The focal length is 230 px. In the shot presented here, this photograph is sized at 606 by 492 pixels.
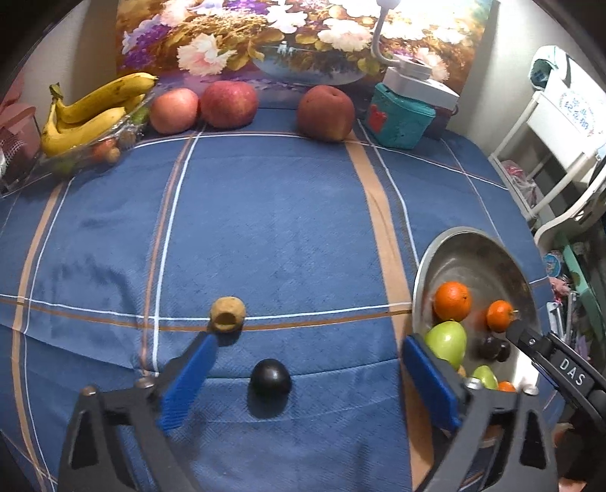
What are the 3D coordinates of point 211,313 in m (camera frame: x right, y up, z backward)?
(-0.064, -0.032, -0.145)

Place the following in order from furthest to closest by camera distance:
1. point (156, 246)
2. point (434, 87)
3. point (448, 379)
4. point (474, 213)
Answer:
point (474, 213), point (434, 87), point (156, 246), point (448, 379)

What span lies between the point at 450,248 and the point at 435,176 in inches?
5.84

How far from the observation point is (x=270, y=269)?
0.595 ft

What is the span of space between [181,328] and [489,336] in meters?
0.283

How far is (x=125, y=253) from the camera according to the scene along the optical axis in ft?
0.530

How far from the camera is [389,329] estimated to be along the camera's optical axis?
0.178 meters

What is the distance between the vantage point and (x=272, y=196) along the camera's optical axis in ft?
0.692

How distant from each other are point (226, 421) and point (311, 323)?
0.318ft

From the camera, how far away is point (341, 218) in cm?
21.3

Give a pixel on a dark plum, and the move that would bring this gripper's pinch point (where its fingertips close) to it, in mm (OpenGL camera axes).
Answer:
(270, 377), offset (-22, -35, -1)

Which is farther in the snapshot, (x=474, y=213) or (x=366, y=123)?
(x=366, y=123)

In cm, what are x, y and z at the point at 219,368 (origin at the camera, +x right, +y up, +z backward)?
(-6.1, -7.2, -14.3)

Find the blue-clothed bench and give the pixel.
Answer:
(273, 227)

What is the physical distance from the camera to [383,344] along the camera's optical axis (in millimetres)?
172

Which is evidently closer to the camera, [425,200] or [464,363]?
[464,363]

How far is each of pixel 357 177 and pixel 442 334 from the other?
18.2 cm

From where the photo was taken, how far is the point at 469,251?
0.218 meters

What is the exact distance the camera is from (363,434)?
0.138m
